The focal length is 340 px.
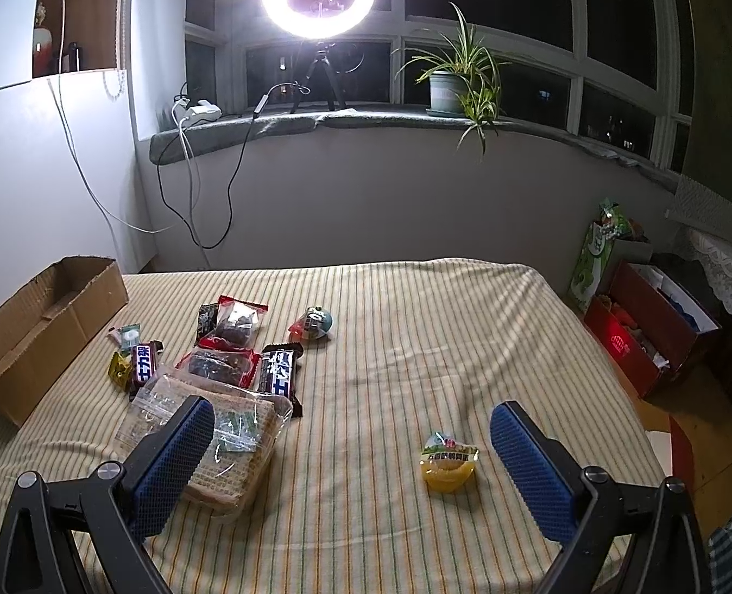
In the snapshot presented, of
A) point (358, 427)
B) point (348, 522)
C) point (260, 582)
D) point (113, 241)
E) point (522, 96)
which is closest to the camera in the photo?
point (260, 582)

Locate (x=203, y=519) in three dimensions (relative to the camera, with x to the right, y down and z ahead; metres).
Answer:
(-0.108, 0.150, 0.169)

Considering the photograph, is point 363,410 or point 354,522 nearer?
point 354,522

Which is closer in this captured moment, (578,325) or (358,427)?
(358,427)

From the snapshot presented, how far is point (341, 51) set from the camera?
115.1 centimetres

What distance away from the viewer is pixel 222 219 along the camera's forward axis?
2.424 feet

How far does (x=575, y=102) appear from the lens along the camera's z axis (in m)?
1.17

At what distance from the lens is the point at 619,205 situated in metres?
0.72

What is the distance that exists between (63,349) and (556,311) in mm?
586

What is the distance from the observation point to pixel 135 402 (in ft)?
0.64

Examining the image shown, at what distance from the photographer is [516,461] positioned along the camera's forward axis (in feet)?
0.28

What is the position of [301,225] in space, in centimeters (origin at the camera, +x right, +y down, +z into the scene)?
(-14.8, -16.6, 75.8)

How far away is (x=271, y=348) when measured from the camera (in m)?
0.31

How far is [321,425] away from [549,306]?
30.5 centimetres

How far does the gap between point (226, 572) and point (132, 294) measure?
39.9 cm

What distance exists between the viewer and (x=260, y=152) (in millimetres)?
659

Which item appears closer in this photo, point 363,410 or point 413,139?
point 363,410

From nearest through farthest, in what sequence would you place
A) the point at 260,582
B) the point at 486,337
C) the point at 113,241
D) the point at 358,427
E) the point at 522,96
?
the point at 260,582
the point at 358,427
the point at 486,337
the point at 113,241
the point at 522,96

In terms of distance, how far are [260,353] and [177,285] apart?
20.9 centimetres

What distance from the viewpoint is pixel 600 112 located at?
1.18 meters

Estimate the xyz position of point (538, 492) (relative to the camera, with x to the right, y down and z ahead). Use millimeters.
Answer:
(47, 51, 69)

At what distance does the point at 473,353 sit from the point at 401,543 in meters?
0.20

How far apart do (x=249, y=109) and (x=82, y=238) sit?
1046 millimetres
